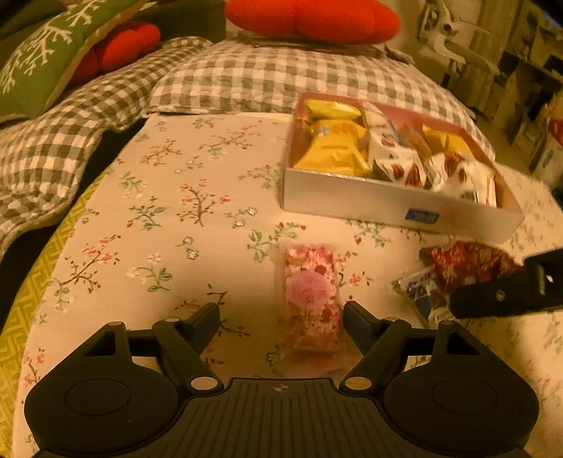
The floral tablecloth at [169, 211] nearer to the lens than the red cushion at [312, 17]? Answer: yes
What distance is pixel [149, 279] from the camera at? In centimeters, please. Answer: Its depth is about 17.4 centimeters.
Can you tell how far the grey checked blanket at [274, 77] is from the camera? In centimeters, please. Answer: Close to 31.1 centimeters.
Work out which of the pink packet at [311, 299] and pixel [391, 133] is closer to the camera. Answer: The pink packet at [311, 299] sits closer.
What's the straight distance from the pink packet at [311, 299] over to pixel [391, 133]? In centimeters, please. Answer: Looks like 21.3 centimeters.
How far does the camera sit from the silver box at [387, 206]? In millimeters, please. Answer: I'd say 202 millimeters.
